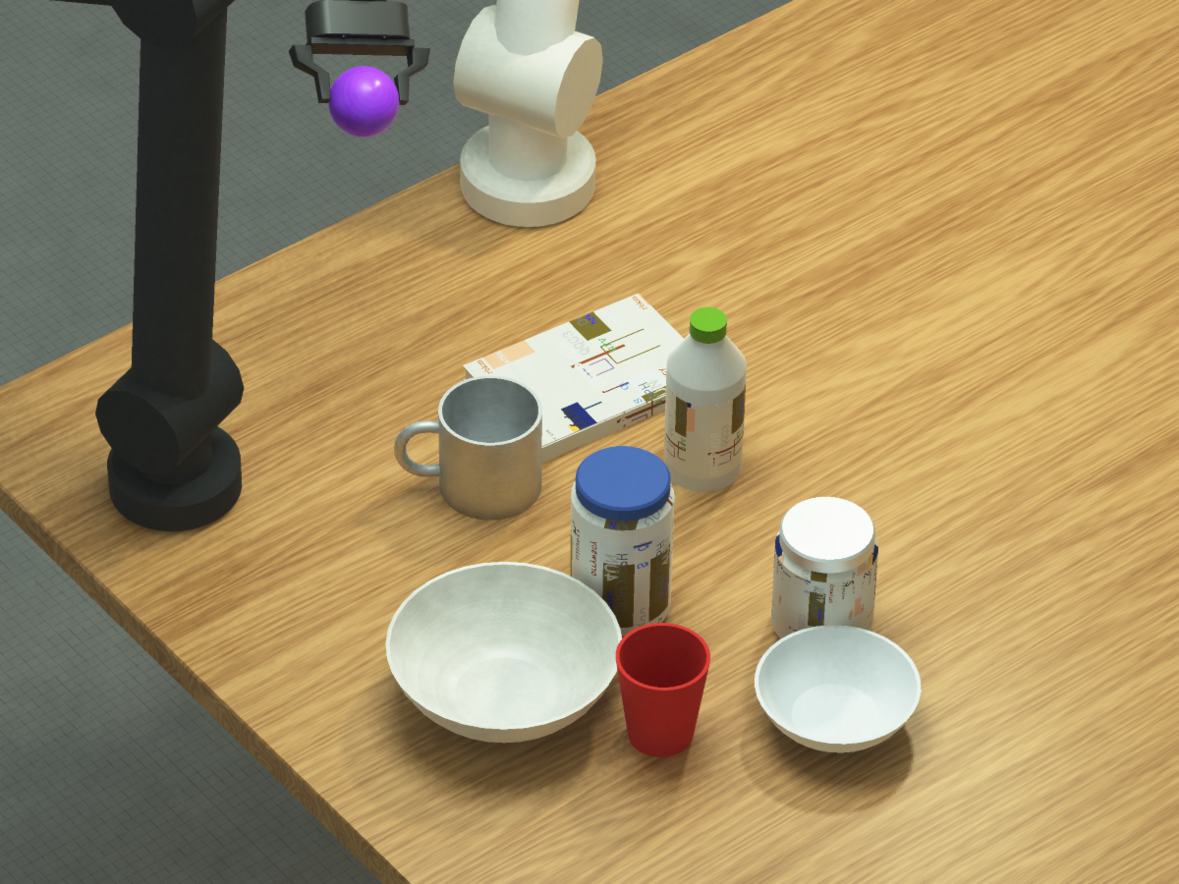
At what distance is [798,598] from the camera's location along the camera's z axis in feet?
11.945

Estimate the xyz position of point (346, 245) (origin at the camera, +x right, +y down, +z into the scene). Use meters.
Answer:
(-0.211, -0.171, 4.046)

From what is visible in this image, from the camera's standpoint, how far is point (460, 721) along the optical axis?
354.4 centimetres

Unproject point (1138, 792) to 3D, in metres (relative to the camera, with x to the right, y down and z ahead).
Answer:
(0.422, 0.269, 3.576)

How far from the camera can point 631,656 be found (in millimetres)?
3587

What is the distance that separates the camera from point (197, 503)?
12.329 feet

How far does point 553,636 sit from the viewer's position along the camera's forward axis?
3671mm

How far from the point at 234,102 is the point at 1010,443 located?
1.609 metres

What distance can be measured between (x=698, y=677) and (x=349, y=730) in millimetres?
282

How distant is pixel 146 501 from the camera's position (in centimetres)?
375.6

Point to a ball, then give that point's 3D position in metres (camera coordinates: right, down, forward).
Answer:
(364, 101), at (-0.179, -0.270, 3.695)

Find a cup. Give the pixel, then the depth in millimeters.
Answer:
[661, 686], 3617 millimeters

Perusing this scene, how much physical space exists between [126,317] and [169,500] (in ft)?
4.046

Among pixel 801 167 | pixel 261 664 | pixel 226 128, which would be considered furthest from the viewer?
pixel 226 128

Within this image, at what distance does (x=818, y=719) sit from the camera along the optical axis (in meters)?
3.624

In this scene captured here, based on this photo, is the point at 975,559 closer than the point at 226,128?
Yes

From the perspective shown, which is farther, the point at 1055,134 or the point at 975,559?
the point at 1055,134

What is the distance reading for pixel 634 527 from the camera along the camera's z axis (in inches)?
142.07

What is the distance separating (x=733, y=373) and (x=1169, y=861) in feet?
1.782
